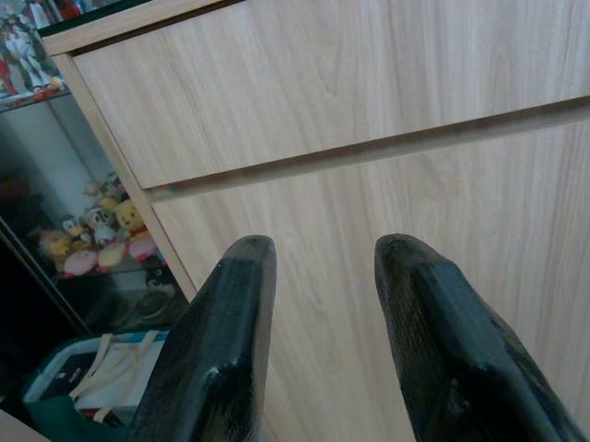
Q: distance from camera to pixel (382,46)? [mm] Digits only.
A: 312
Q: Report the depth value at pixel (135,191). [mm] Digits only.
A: 419
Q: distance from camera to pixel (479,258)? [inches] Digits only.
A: 16.6
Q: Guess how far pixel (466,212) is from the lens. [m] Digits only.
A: 0.391
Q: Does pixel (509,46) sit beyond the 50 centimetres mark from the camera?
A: no
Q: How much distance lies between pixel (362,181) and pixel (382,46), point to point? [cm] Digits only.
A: 12.9
